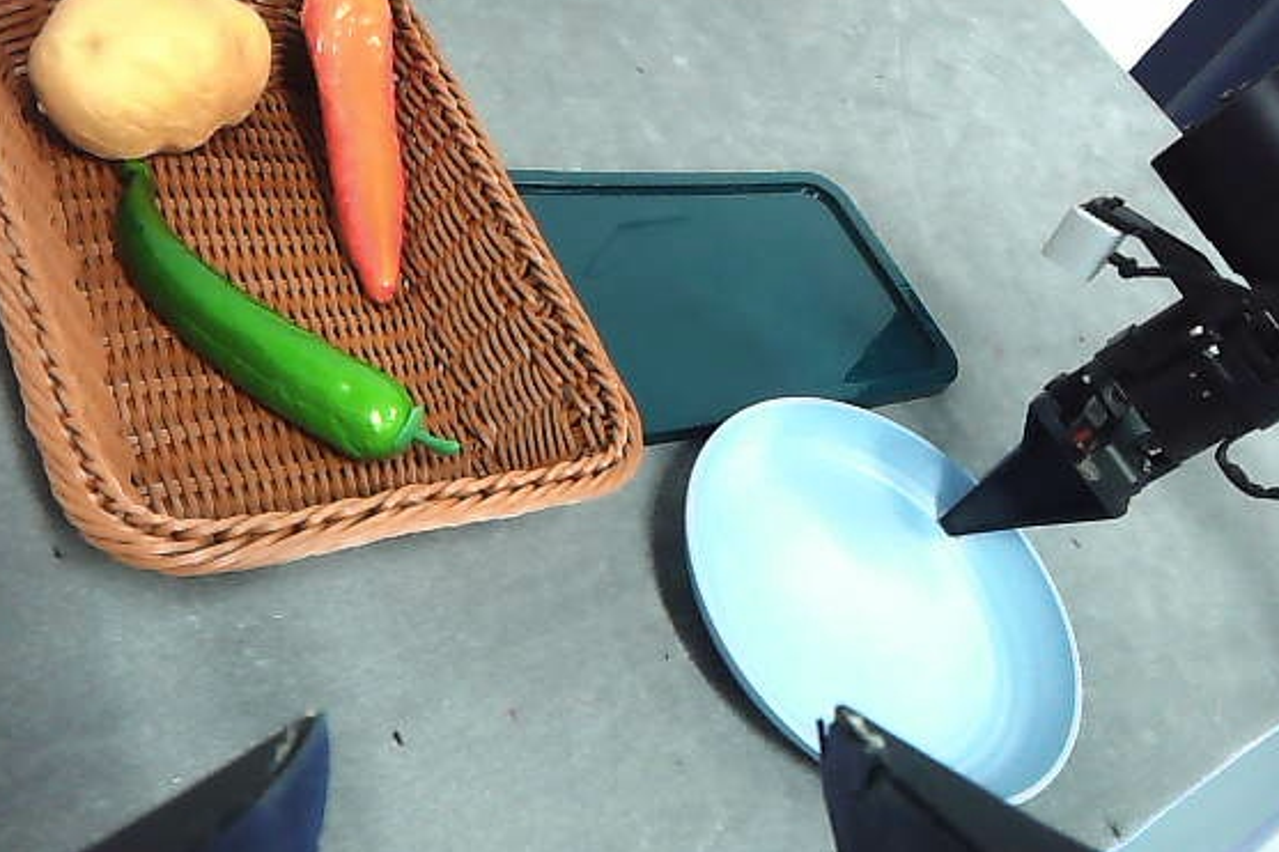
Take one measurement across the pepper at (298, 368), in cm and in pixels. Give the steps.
Actual size ≈ 13.8 cm
Edges: (120, 214), (398, 455)
Size in pixels = sqrt((398 - 120)^2 + (455 - 214)^2) = 368 px
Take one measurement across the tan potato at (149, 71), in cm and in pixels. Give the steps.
Actual size ≈ 9.1 cm
Edges: (28, 71), (272, 71)
Size in pixels = 272 - 28 = 244 px
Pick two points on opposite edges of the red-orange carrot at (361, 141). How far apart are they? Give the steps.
Actual size ≈ 2.9 cm
Edges: (327, 144), (398, 138)
Size in pixels = sqrt((398 - 327)^2 + (144 - 138)^2) = 71 px
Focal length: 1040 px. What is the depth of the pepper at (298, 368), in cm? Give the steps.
Depth = focal length * actual size / size in pixels = 1040 * 13.8 / 368 = 39.0 cm
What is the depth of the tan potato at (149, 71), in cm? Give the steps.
Depth = focal length * actual size / size in pixels = 1040 * 9.1 / 244 = 38.8 cm
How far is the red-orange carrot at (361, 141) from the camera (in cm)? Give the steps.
Depth = focal length * actual size / size in pixels = 1040 * 2.9 / 71 = 42.5 cm
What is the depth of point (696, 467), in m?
0.43
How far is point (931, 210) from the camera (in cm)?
66.4
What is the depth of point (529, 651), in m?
0.38
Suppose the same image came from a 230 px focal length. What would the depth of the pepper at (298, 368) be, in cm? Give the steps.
Depth = focal length * actual size / size in pixels = 230 * 13.8 / 368 = 8.6 cm
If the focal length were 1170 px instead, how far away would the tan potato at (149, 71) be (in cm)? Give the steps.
Depth = focal length * actual size / size in pixels = 1170 * 9.1 / 244 = 43.6 cm
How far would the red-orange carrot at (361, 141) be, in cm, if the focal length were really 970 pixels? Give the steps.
Depth = focal length * actual size / size in pixels = 970 * 2.9 / 71 = 39.6 cm
